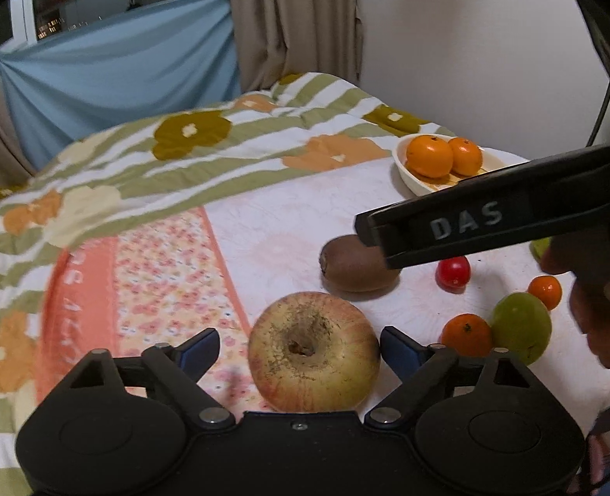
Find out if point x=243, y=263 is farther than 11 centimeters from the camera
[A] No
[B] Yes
[B] Yes
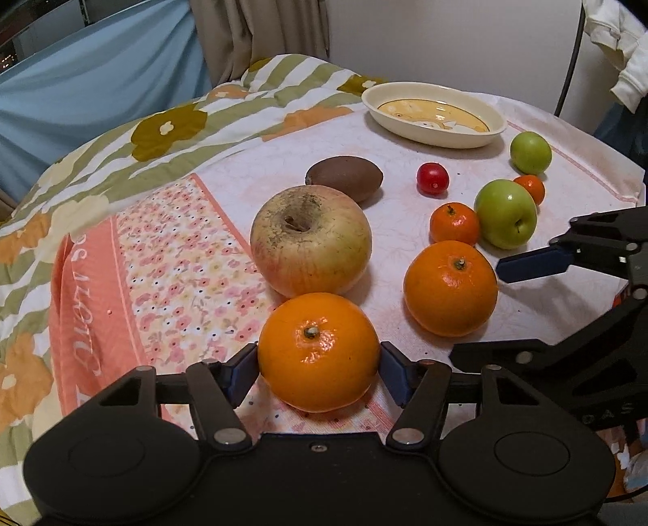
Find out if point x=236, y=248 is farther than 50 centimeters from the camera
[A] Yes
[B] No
[B] No
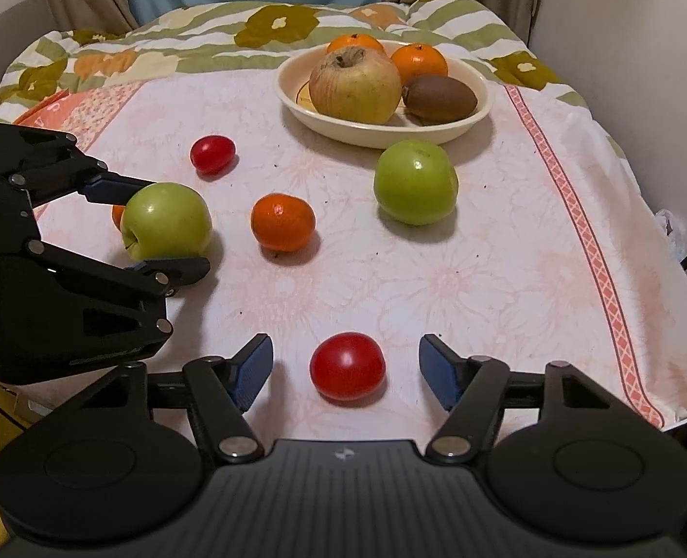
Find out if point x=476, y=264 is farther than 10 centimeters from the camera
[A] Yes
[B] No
[A] Yes
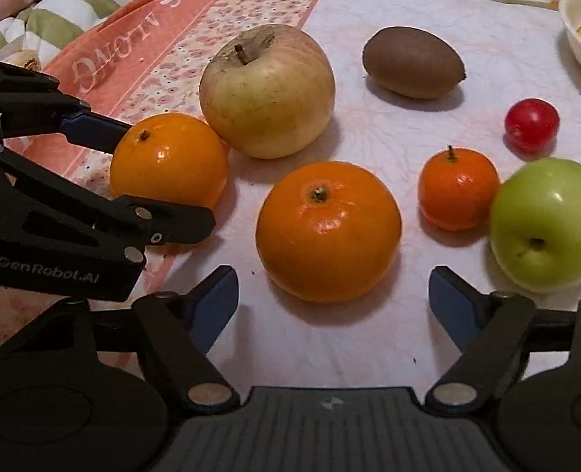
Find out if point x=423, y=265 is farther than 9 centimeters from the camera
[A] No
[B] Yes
[B] Yes
